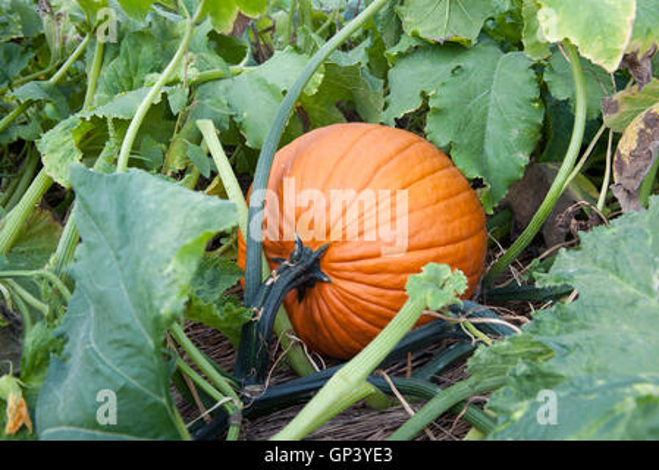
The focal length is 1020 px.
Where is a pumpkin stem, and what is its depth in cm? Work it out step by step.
Position in the image: (269, 307)
Endpoints: (239, 381), (307, 247)
Apparent size = √((307 − 239)² + (381 − 247)²) = 150 px
True size ≈ 18.1 cm
Depth = focal length × true size ÷ apparent size = 1020 × 18.1 ÷ 150 = 123.1 cm
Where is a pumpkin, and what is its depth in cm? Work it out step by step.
Position in the image: (370, 250)
Endpoints: (297, 335), (426, 141)
Apparent size = √((426 − 297)² + (335 − 141)²) = 233 px
True size ≈ 30.3 cm
Depth = focal length × true size ÷ apparent size = 1020 × 30.3 ÷ 233 = 132.6 cm
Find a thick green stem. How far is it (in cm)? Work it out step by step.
Position in the image: (241, 210)
Endpoints: (206, 122), (303, 375)
Apparent size = √((303 − 206)² + (375 − 122)²) = 271 px
True size ≈ 34.6 cm
Depth = focal length × true size ÷ apparent size = 1020 × 34.6 ÷ 271 = 130.2 cm
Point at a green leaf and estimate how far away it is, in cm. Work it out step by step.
Position in the image: (125, 304)
Endpoints: (93, 436), (157, 178)
Apparent size = √((157 − 93)² + (436 − 178)²) = 266 px
True size ≈ 26.1 cm
Depth = focal length × true size ÷ apparent size = 1020 × 26.1 ÷ 266 = 100.1 cm
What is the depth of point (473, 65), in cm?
143.2
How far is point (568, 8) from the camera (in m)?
1.211
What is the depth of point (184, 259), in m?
0.966
